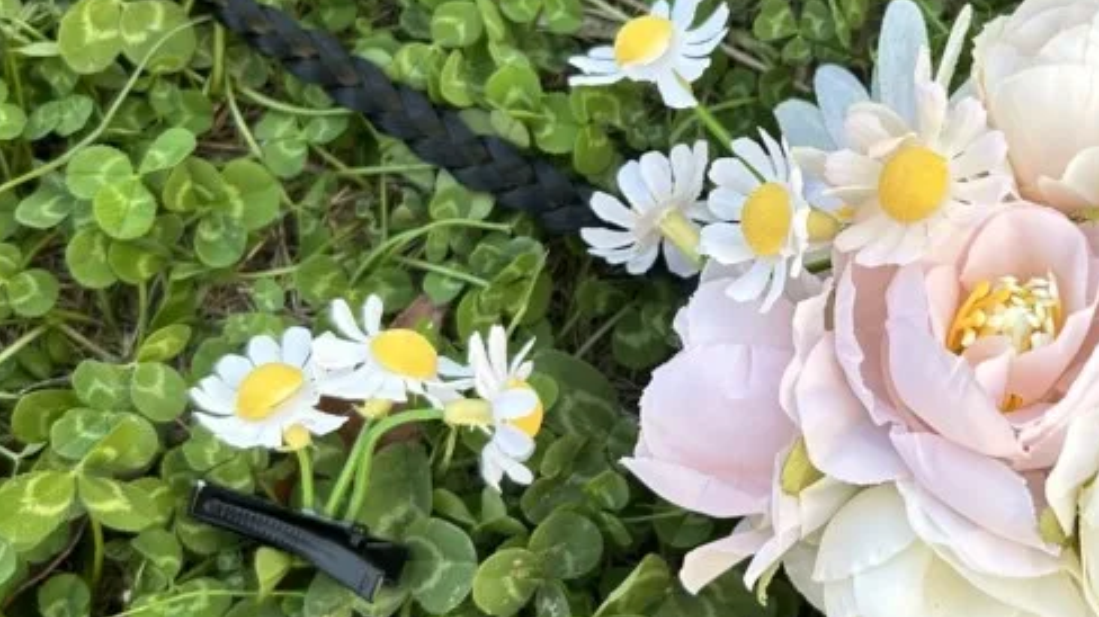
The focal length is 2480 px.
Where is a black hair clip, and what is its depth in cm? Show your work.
Location: (305, 537)
Edges: (190, 494), (401, 573)
Apparent size = sqrt((401 - 190)**2 + (573 - 494)**2) = 225 px
Real size ~ 4.2 cm
Depth = focal length * real size / apparent size = 2480 * 4.2 / 225 = 46.3 cm
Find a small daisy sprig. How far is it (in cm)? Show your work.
Location: (377, 392)
Edges: (192, 392), (539, 401)
Apparent size = sqrt((539 - 192)**2 + (401 - 392)**2) = 347 px
Real size ~ 6.2 cm
Depth = focal length * real size / apparent size = 2480 * 6.2 / 347 = 44.3 cm
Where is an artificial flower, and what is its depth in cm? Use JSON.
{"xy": [971, 370], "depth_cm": 39.5}
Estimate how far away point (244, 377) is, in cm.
44.8
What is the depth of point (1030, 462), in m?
0.403
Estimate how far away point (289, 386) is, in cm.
44.5
